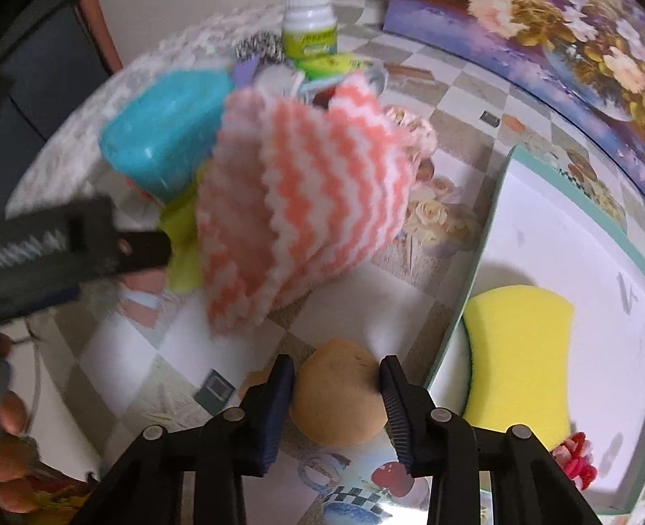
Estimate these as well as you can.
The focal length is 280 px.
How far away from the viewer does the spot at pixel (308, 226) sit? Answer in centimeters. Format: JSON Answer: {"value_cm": 11}
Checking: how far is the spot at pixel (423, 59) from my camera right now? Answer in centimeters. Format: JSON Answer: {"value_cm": 27}
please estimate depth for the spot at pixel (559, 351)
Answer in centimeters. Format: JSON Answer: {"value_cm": 11}
